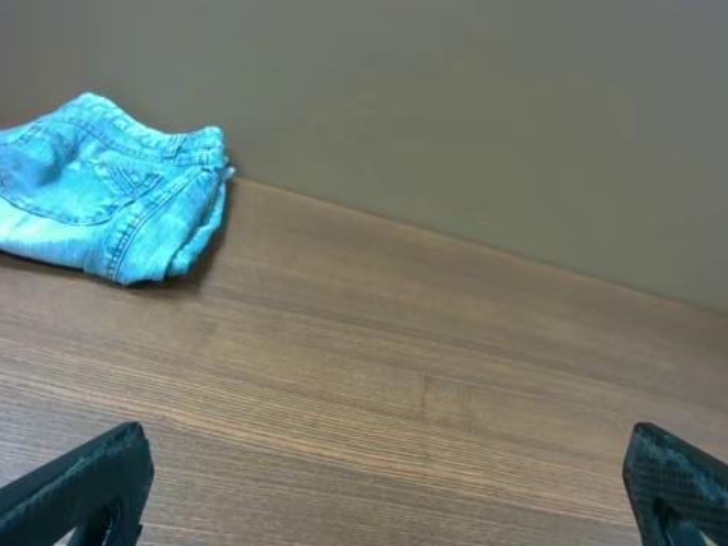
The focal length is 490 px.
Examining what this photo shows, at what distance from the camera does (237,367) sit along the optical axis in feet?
1.12

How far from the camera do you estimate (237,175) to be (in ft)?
1.95

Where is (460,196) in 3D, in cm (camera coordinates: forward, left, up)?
(58.7, -11.6, 9.2)

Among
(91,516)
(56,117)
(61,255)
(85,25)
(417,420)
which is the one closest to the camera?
(91,516)

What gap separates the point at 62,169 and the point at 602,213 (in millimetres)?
580

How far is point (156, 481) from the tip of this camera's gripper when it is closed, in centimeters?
21.4

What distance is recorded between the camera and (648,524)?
0.08 m

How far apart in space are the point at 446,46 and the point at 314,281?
10.90 inches

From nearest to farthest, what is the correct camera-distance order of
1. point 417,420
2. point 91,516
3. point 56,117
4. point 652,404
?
point 91,516 → point 417,420 → point 652,404 → point 56,117

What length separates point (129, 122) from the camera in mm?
530

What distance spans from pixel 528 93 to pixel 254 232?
0.33 meters

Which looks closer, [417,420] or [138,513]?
[138,513]

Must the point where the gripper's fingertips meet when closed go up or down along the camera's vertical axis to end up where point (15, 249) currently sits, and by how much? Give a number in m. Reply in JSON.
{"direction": "up", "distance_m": 0.051}

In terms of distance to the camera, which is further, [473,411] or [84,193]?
[84,193]

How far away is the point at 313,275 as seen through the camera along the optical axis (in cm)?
46.4

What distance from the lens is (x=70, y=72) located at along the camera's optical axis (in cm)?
54.5

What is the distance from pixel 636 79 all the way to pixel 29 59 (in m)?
0.65

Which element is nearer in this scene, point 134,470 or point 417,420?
point 134,470

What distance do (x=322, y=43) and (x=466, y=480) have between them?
1.421ft

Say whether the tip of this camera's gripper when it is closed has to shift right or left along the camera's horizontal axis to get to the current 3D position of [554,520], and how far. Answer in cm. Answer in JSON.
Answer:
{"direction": "right", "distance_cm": 11.5}

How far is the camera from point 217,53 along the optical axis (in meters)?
0.52

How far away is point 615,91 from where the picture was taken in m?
0.51

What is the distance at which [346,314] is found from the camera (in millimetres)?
428

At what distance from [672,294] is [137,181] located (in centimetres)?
66.1

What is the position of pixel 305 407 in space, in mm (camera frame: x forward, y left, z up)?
(329, 38, -89)

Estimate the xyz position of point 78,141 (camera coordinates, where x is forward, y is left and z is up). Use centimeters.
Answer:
(48.7, 27.4, 12.6)

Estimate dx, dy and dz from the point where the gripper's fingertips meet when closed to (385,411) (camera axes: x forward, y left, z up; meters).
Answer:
(0.248, -0.011, -0.063)
